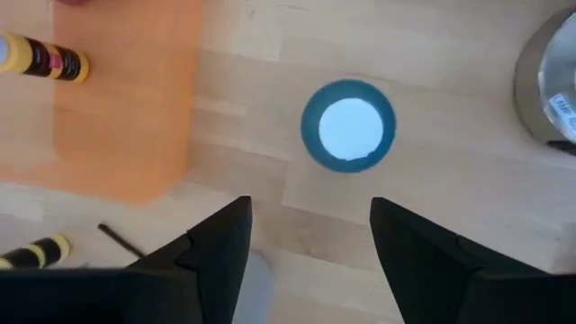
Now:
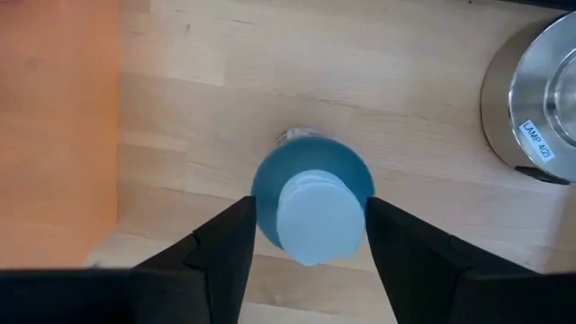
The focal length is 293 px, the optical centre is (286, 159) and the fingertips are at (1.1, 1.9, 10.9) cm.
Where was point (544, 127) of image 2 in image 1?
[573, 101]
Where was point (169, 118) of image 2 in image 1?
[233, 88]
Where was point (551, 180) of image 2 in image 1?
out of view
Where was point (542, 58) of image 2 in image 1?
[572, 41]
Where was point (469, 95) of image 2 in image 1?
[503, 75]
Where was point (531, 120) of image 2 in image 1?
[561, 93]
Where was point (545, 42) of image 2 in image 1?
[574, 26]
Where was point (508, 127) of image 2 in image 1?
[539, 103]
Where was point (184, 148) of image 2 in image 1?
[243, 113]
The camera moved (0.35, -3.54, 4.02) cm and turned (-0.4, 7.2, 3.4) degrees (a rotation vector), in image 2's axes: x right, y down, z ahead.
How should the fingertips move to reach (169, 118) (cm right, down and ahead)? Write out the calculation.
In image 1: (233, 88)
Lens distortion: small
Corrected for the turn = (233, 88) rotated by (0.4, -7.2, -3.4) degrees = (189, 88)
Parallax in y = 88 − 118 = -30 px
Pixels from centre = 88 − 159 = -71 px
Depth = (focal length × move down − pixels from centre × move ahead) / parallax = (293 × (-3.54) − (-71) × 4.02) / (-30) = (-1037.22 − (-285.42)) / (-30) = -751.8 / (-30) = 25.1 cm
Right of the camera = (x − centre x) × depth / focal length = (169 − 286) × 25.1 / 293 = -10.0 cm
Down from the camera = (y − centre y) × depth / focal length = (118 − 159) × 25.1 / 293 = -3.5 cm
Offset = (right, down, depth) − fingertips = (-10.0, -3.5, 25.1) − (1.1, 1.9, 10.9) = (-11.1, -5.4, 14.2) cm
Between the fingers? no
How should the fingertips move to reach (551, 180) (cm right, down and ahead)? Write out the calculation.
In image 1: out of view, so can't triangulate
Depth by eye ≈ 22.5 cm
Right of the camera ≈ 20.6 cm
Down from the camera ≈ 1.6 cm
Offset = (right, down, depth) − fingertips = (20.6, 1.6, 22.5) − (1.1, 1.9, 10.9) = (19.5, -0.3, 11.6) cm
Between the fingers? no
